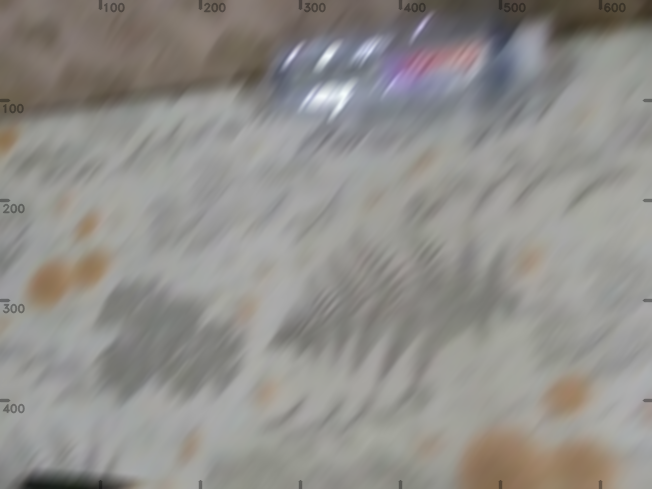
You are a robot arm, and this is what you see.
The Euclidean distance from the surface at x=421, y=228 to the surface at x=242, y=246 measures 5.0 inches.
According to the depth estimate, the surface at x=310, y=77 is 20.6 inches from the camera.
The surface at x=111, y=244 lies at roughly 23.2 inches from the camera.
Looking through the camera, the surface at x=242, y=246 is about 21.5 inches away.
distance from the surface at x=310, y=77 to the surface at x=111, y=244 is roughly 7.9 inches
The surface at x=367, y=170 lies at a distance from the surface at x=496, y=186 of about 3.4 inches.
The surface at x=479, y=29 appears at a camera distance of 18.6 inches.
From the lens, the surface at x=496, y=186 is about 19.3 inches away.
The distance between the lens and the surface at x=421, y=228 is 19.6 inches.
